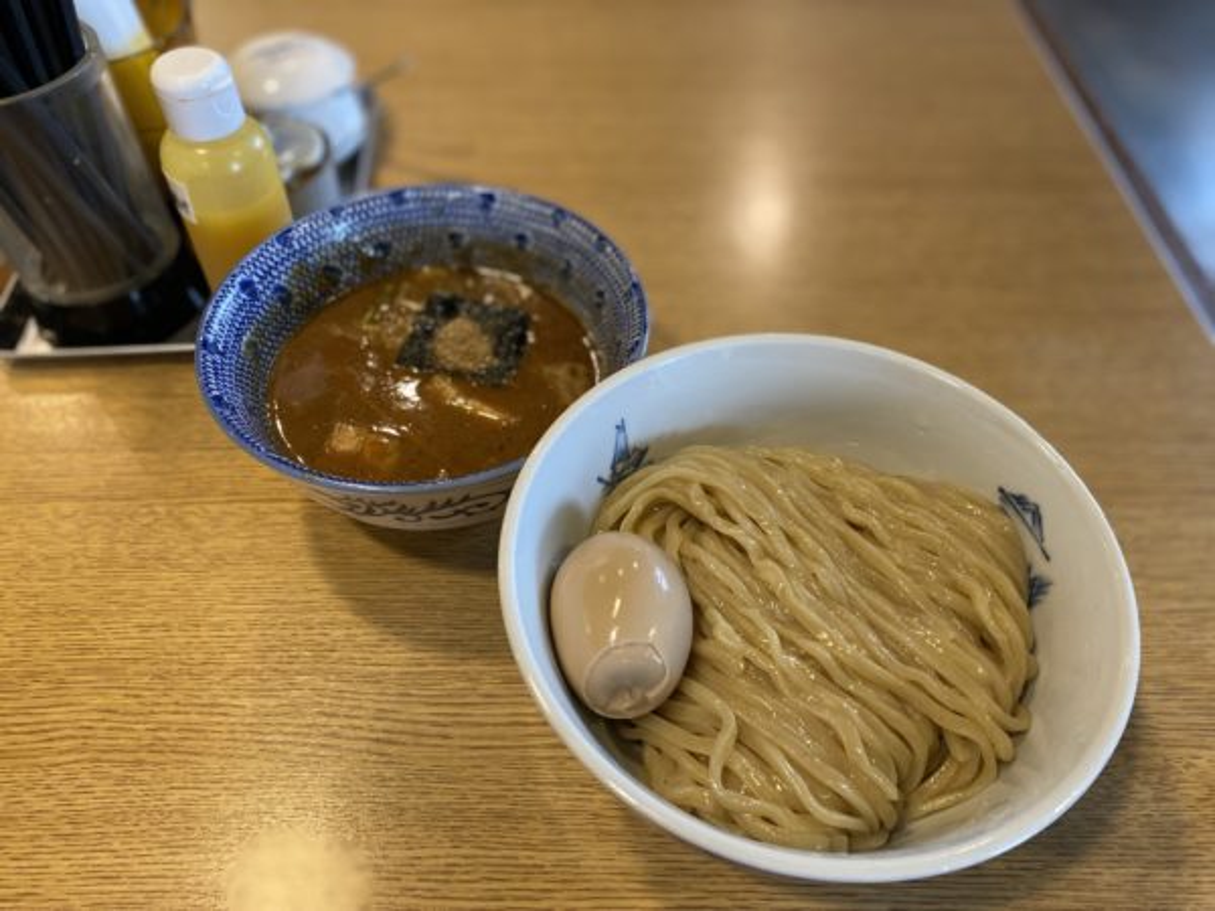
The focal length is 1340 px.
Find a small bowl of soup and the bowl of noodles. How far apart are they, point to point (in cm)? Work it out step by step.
Small bowl of soup: at (416, 347), depth ≈ 52.8 cm
Bowl of noodles: at (833, 608), depth ≈ 44.0 cm
Gap in the image plane ≈ 17.6 cm
Depth gap = 52.8 - 44.0 = 8.8 cm
Distance = √(gap in the image plane² + depth gap²) = √(17.6² + 8.8²) = 19.7 cm
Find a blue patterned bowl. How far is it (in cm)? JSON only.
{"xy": [381, 254], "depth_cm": 55.1}
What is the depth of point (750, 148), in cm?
69.9
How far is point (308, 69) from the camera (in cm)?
64.9
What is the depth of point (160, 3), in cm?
61.0
